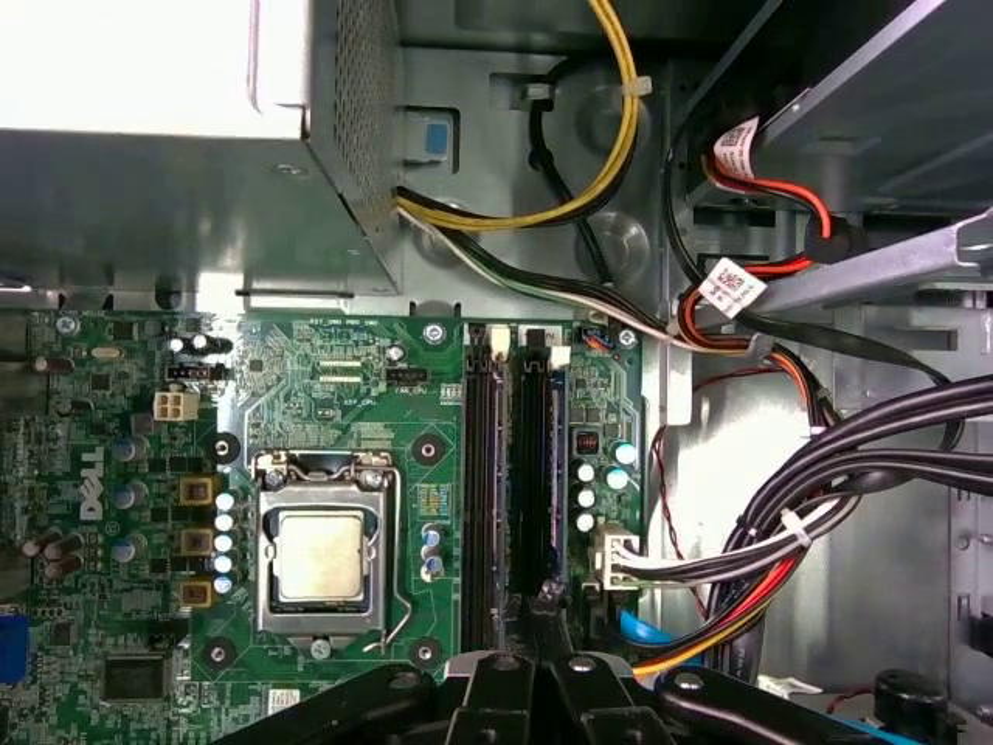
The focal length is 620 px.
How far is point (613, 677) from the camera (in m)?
0.100
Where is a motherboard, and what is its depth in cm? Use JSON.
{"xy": [259, 508], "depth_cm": 22.0}
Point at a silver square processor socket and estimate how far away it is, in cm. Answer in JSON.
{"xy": [318, 565], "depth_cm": 22.1}
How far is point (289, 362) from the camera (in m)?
0.227
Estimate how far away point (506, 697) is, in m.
0.091
